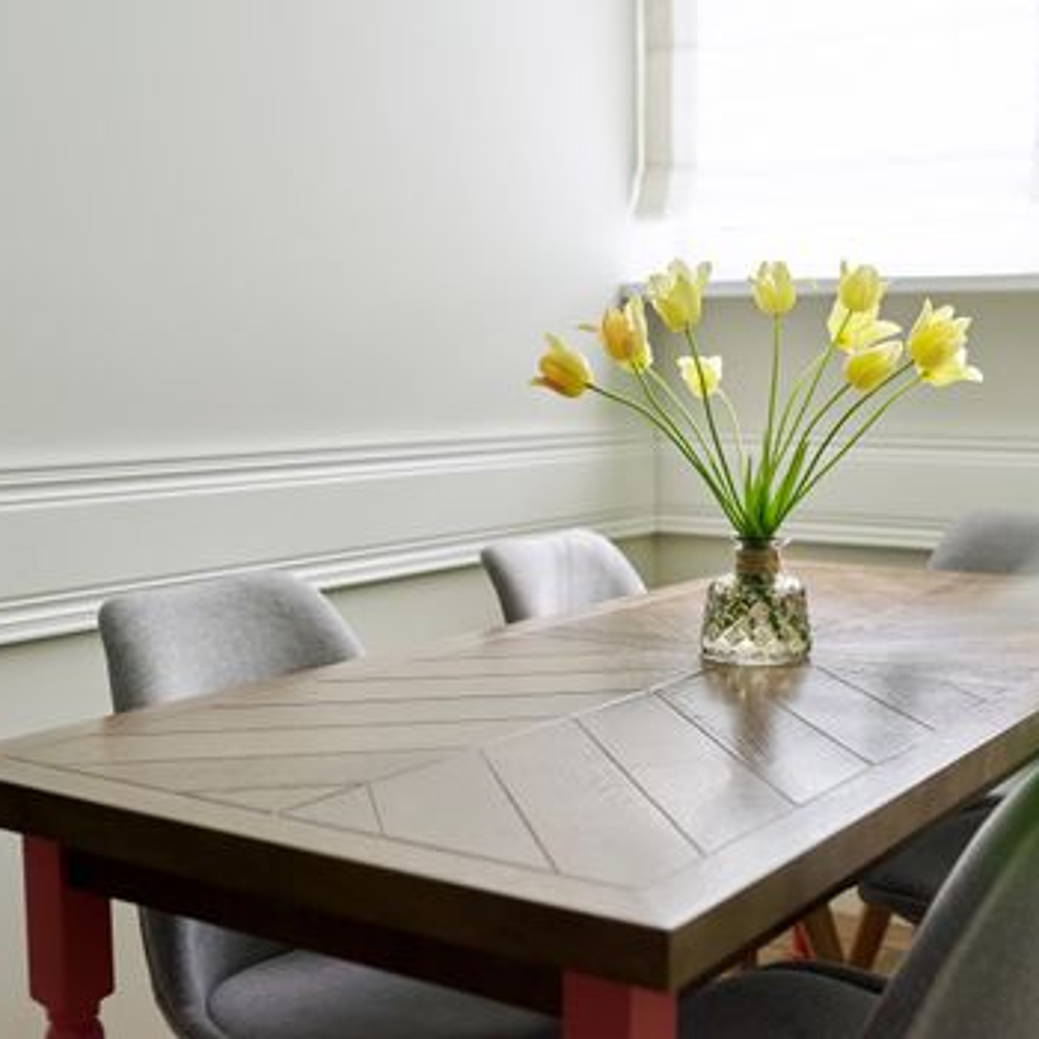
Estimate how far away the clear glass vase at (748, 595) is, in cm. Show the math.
Opposite edges: (755, 541), (755, 667)
True size ≈ 14.7 cm
Apparent size = 667 - 541 = 126 px
Focal length ≈ 1640 px
Depth = focal length * true size / apparent size = 1640 * 14.7 / 126 = 191.3 cm
